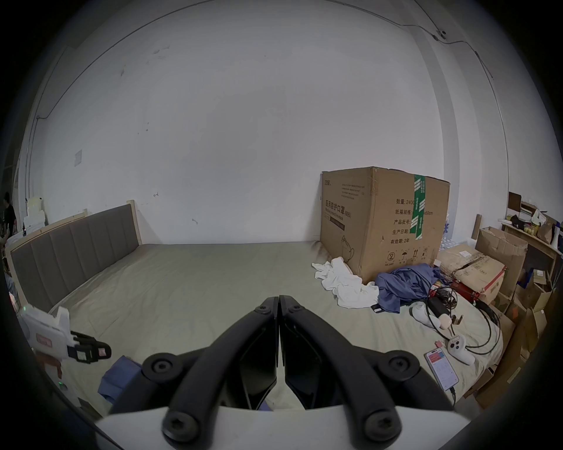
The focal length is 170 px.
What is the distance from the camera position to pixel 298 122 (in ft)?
3.285

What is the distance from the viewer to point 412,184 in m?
0.529

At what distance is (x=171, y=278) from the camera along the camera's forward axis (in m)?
0.684

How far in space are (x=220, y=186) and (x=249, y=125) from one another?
47.2cm

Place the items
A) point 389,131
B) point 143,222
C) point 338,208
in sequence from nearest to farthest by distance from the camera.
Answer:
point 338,208, point 389,131, point 143,222

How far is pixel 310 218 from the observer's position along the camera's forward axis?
1.187 meters

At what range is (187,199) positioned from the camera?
108.7 cm

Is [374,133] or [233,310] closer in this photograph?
[233,310]

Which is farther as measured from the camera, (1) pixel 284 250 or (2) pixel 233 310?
(1) pixel 284 250

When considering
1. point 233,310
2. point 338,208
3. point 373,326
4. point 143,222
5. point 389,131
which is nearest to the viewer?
point 373,326

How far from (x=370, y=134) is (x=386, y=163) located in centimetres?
26.2

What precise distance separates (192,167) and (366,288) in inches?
49.18

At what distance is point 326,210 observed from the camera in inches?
41.84

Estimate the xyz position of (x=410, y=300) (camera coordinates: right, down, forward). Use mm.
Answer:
(510, 297, 486)

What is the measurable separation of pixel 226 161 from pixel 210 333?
100.6cm

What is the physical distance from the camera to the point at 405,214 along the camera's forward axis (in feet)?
1.833

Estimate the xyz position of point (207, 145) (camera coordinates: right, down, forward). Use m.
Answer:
(-0.514, -0.555, 1.001)

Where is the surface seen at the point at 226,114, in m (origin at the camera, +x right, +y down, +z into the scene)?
(-0.384, -0.769, 0.951)

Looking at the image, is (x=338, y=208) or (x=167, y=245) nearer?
(x=338, y=208)

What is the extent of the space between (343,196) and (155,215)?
1.357 m

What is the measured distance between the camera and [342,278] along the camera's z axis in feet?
2.119

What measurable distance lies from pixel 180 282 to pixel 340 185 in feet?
3.044

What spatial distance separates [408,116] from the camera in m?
0.987
